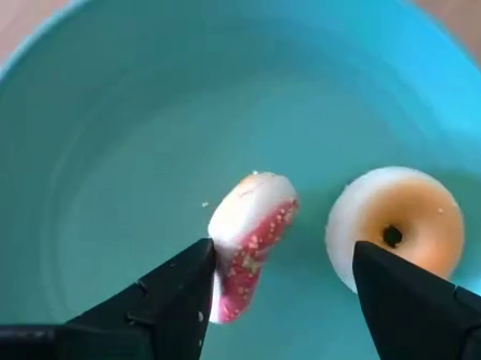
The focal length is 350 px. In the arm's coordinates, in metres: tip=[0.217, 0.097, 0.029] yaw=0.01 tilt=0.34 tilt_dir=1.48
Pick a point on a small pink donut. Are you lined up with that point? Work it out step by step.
Small pink donut: pixel (249, 248)
Spot straight below the gripper: (280, 243)
Gap right in the picture ≈ -0.014 m
Gap up in the picture ≈ 0.004 m
Picture right, in the arm's axes = (cos(yaw), sin(yaw)) = (cos(0.01), sin(0.01)) = (1.000, 0.010)
Picture up, in the arm's axes = (-sin(yaw), cos(yaw)) = (-0.010, 1.000)
Move = gap right × picture right + gap up × picture up = -0.014 × (1.000, 0.010) + 0.004 × (-0.010, 1.000) = (-0.014, 0.004) m
New position = tip + move = (0.217, 0.097) + (-0.014, 0.004) = (0.203, 0.101) m
Length of the move = √((-0.014)² + 0.004²) = 0.015 m
Lined up (within 0.02 m)? 0.015 < 0.02, so yes
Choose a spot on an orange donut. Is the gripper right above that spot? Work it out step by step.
Orange donut: pixel (400, 229)
Spot straight below the gripper: (280, 243)
Gap right in the picture ≈ 0.043 m
Gap up in the picture ≈ 0.008 m
Picture right, in the arm's axes = (cos(yaw), sin(yaw)) = (cos(0.01), sin(0.01)) = (1.000, 0.010)
Picture up, in the arm's axes = (-sin(yaw), cos(yaw)) = (-0.010, 1.000)
Move = gap right × picture right + gap up × picture up = 0.043 × (1.000, 0.010) + 0.008 × (-0.010, 1.000) = (0.043, 0.008) m
New position = tip + move = (0.217, 0.097) + (0.043, 0.008) = (0.260, 0.105) m
Length of the move = √(0.043² + 0.008²) = 0.044 m
Lined up (within 0.02 m)? 0.044 ≥ 0.02, so no
